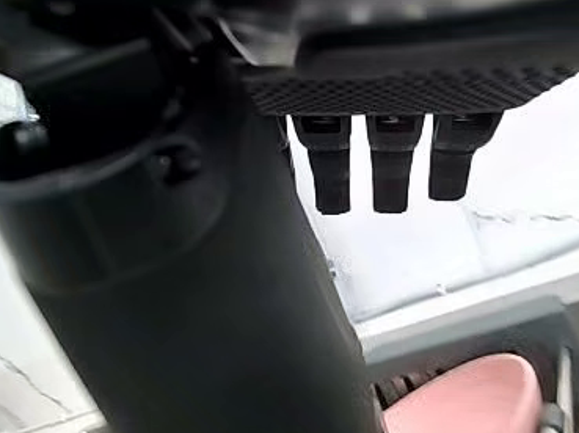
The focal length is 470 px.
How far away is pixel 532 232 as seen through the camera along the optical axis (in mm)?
410

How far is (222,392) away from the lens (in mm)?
58

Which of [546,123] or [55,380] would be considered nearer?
[546,123]

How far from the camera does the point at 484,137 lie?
0.116 m

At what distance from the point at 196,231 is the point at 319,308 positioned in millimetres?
21

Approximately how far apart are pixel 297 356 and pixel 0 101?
75.7 centimetres

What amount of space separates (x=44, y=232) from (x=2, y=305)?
86.7 cm

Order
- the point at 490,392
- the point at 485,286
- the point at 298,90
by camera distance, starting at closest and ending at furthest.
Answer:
1. the point at 298,90
2. the point at 490,392
3. the point at 485,286

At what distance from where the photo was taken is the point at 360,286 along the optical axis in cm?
51.8

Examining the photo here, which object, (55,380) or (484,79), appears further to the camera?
(55,380)

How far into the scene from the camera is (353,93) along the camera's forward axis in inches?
3.01

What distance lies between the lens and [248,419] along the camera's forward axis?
60mm

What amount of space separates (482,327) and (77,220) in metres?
0.284

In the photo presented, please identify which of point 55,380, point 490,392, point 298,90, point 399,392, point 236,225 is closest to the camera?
point 236,225

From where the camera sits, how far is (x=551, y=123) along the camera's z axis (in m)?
0.389

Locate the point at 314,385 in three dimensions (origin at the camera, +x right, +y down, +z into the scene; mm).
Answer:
(3, 23, 63)

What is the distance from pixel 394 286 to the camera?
49.5 cm

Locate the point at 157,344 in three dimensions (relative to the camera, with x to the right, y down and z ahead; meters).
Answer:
(-0.015, 0.014, 0.055)

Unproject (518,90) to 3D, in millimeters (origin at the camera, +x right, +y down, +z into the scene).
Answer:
(37, -21, 74)

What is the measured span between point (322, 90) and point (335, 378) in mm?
44

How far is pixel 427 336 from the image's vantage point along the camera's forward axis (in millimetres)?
316

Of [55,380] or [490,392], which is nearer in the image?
[490,392]

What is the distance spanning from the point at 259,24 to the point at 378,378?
1.002 feet
